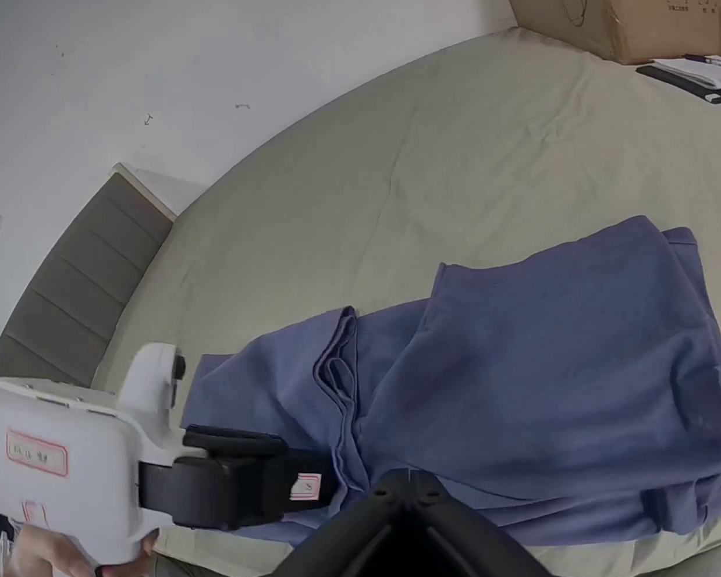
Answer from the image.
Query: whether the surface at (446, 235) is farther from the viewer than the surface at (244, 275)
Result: no
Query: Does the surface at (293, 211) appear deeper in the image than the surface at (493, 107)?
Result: yes
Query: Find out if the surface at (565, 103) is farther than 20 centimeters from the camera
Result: yes
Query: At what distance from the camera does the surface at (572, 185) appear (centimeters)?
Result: 25.1 centimeters
